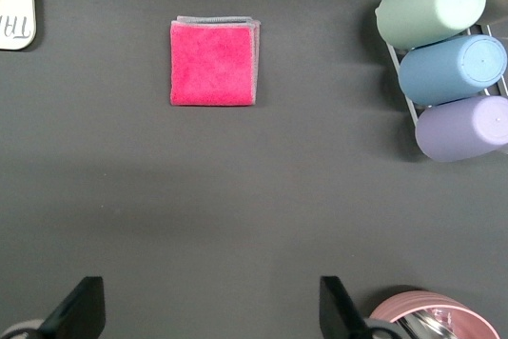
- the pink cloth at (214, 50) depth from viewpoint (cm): 51
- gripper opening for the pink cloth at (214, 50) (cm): 12
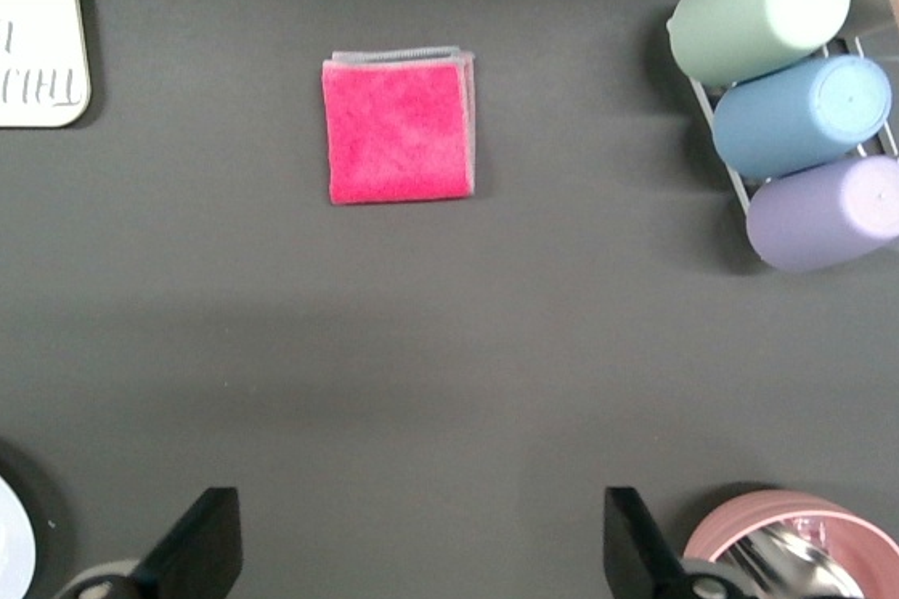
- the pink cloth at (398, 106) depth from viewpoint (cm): 50
